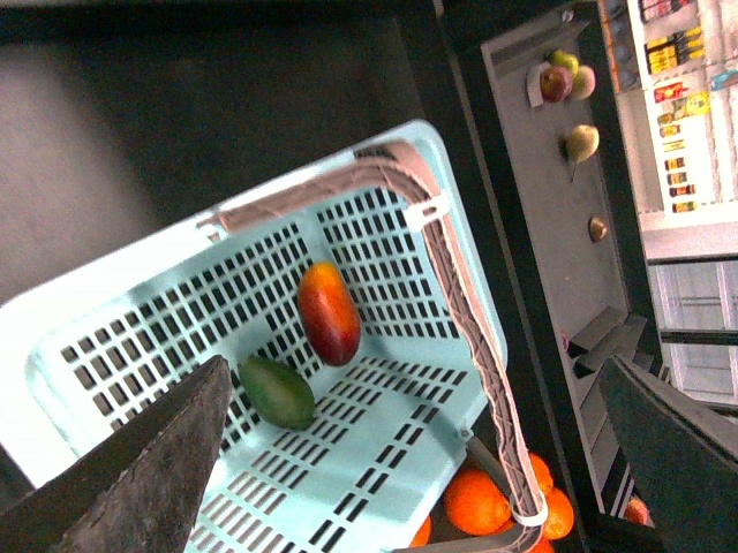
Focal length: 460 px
**Question:** Quick check: the avocado wider than 1 in? (Y/N)
**Answer:** Y.

**Question:** Can you tell whether the mango is broader than 4.4 in? (Y/N)
**Answer:** N.

**Question:** Before I go further, how long is the mango in inches? Digits only.
**Answer:** 4.5

**Question:** How long is the avocado, measured along its longest visible side in inches? Digits only.
**Answer:** 3.7

**Question:** how far away is the basket from the camera in this shot
I need it in inches. Digits only.
**Answer:** 16.6

